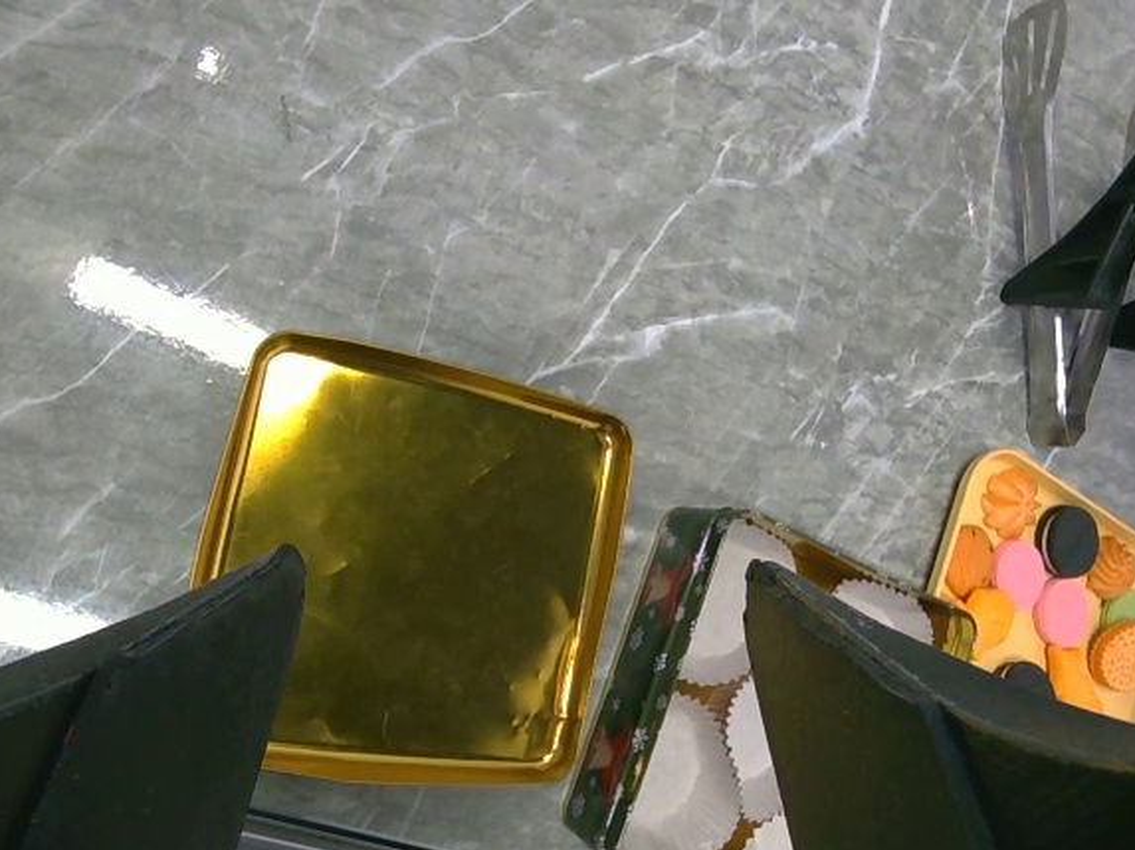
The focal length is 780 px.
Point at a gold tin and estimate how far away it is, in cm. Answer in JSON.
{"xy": [446, 496], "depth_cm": 34.9}
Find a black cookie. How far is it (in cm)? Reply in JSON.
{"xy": [1066, 535], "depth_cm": 48.9}
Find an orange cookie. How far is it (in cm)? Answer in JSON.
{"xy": [1124, 654], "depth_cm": 50.3}
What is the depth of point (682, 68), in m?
0.40
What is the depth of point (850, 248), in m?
0.44
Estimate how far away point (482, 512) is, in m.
0.35
